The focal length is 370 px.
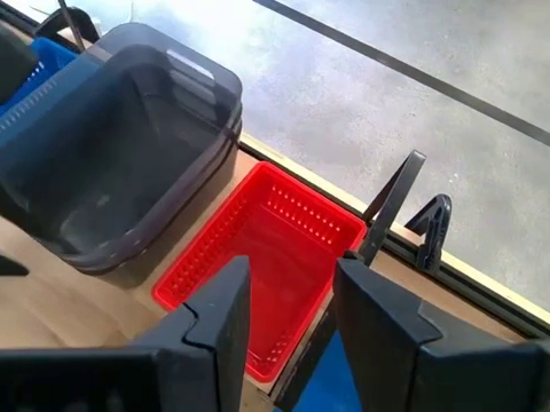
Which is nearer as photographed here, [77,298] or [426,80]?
[77,298]

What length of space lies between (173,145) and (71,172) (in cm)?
11.3

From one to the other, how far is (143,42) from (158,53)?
1.6cm

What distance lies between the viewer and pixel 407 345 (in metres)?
0.064

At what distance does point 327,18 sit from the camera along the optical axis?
1.922 m

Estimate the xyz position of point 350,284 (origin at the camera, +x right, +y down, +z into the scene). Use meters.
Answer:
(0.018, 0.019, 0.090)

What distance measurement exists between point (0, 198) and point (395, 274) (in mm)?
382

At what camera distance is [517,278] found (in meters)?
1.365

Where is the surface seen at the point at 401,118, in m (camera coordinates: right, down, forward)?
(0.555, -0.386, 1.662)

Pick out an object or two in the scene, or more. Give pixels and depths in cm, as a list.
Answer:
- red baskets (264, 258): 37.5 cm

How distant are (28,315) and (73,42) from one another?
38.6 cm

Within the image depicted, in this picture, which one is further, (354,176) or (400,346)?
(354,176)

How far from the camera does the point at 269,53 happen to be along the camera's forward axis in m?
1.777

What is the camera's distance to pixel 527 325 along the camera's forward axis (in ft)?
1.352

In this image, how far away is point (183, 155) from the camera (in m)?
0.424

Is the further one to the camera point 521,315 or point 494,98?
point 494,98

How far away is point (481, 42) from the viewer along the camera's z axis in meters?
1.947

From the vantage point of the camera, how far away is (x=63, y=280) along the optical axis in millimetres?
395
